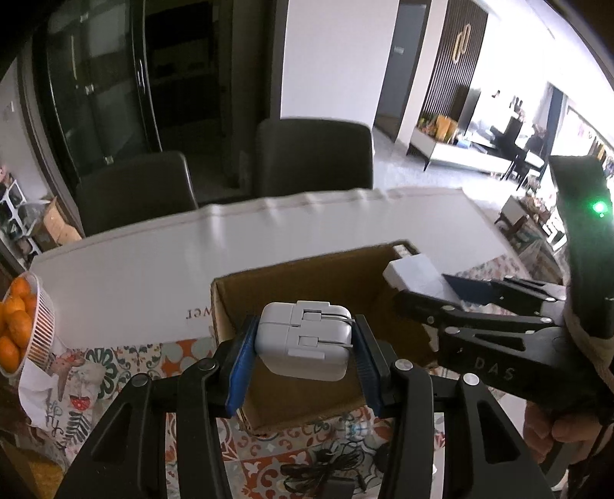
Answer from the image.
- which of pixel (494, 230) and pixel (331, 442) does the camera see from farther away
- Pixel (494, 230).
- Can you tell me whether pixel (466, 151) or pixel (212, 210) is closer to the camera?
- Pixel (212, 210).
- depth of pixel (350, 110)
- 1182 mm.
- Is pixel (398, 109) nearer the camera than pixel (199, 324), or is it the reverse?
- Pixel (199, 324).
